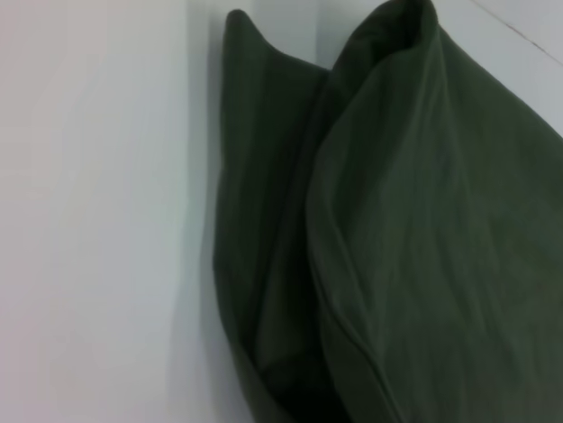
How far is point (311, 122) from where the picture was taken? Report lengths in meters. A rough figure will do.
Approximately 0.24 meters

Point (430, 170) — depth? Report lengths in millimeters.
Approximately 250 millimeters

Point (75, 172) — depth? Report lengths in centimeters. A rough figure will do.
Approximately 18 centimeters

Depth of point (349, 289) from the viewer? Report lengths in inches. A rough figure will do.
Approximately 8 inches

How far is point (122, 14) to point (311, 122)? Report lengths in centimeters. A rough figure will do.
Approximately 9 centimeters

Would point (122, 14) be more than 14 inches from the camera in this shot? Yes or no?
No

